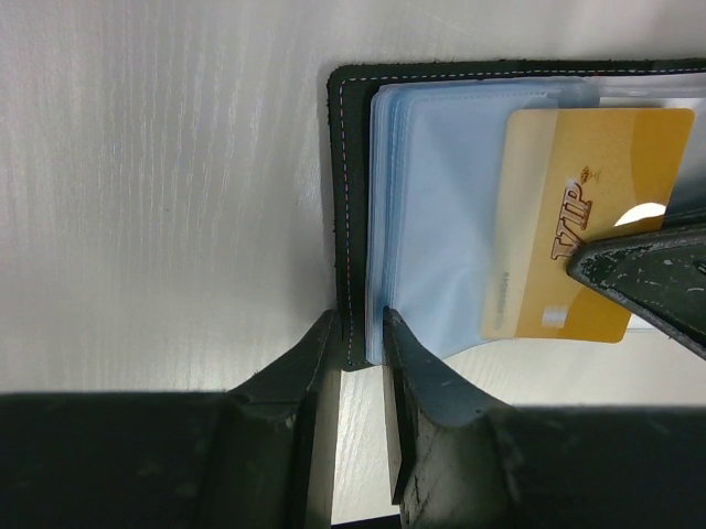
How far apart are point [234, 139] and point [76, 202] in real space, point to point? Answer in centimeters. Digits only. 4.3
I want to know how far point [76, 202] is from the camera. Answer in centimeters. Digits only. 11.0
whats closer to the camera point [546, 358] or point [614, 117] point [614, 117]
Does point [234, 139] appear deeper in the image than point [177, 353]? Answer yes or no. no
